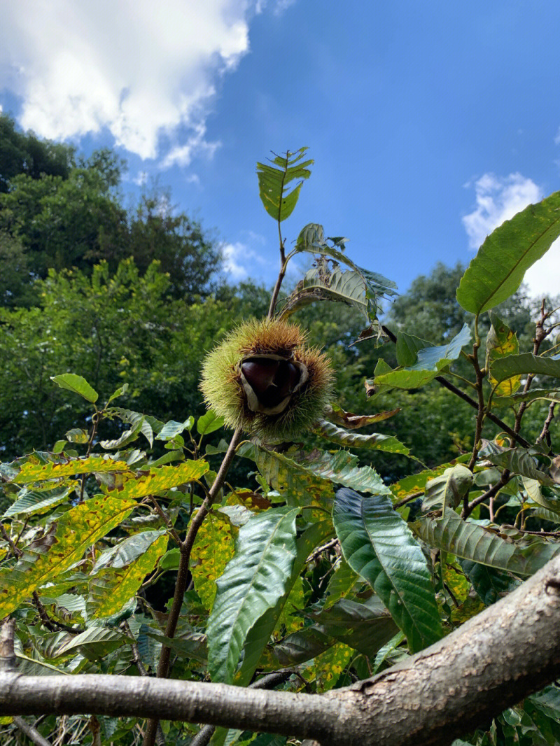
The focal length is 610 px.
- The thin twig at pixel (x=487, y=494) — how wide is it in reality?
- about 0.6 centimeters
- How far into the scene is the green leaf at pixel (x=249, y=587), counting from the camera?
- about 34.7 centimeters
